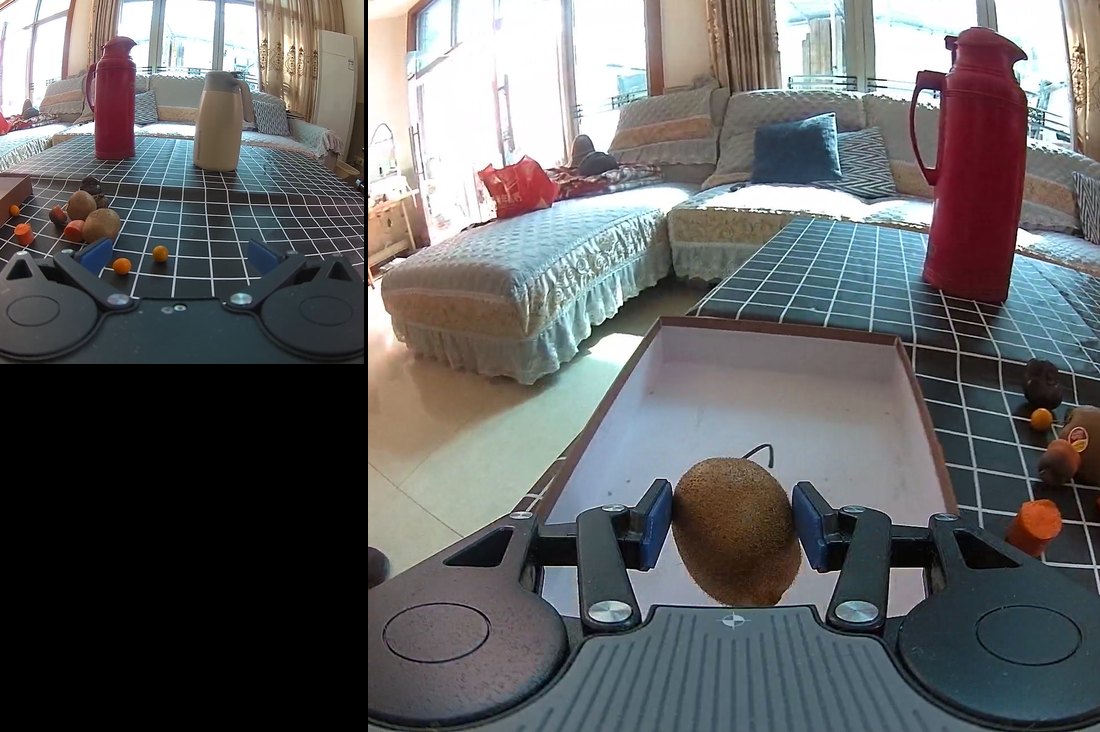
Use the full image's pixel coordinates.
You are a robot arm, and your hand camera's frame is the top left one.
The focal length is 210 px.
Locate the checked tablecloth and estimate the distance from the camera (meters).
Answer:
[241,207], 0.409 meters

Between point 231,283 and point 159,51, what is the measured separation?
264.7cm

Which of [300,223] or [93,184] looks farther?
[93,184]

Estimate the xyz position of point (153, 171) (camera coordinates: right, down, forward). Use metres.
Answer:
(-0.072, -0.027, 0.525)

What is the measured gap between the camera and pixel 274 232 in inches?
13.15

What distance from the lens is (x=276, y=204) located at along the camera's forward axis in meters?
0.417

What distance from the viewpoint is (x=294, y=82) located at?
2.103 m

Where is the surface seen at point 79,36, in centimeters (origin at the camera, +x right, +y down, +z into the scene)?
(-136.5, -198.1, 203.2)

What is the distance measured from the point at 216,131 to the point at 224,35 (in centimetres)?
236.5

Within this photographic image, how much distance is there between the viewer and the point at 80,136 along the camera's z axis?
3.059 ft

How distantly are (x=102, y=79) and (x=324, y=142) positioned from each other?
1.629 metres

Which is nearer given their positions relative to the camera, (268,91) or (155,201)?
(155,201)

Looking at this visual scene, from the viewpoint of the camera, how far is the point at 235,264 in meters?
0.263

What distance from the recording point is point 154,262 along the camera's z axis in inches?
10.33

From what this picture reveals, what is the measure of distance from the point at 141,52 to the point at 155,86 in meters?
0.733

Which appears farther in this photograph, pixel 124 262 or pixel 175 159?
pixel 175 159

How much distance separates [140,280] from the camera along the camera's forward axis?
9.03 inches

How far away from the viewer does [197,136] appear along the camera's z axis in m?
0.555
